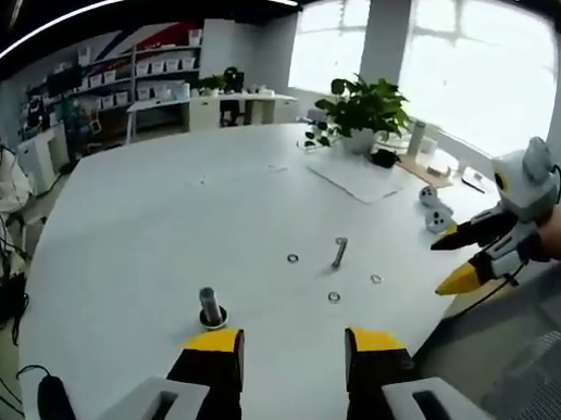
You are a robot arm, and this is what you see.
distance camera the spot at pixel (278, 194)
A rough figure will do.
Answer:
57 centimeters.
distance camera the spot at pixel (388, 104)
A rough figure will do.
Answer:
81 centimeters.
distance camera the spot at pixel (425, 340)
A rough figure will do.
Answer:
25 centimeters.
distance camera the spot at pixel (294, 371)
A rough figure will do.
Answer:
22 centimeters.
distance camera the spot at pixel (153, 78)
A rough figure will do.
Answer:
413 centimeters.
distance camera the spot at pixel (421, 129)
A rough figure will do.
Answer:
98 centimeters.
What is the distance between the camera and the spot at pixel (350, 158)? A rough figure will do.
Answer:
88 centimeters.
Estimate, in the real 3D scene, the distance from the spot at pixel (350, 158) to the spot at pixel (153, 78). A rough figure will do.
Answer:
544 centimeters.
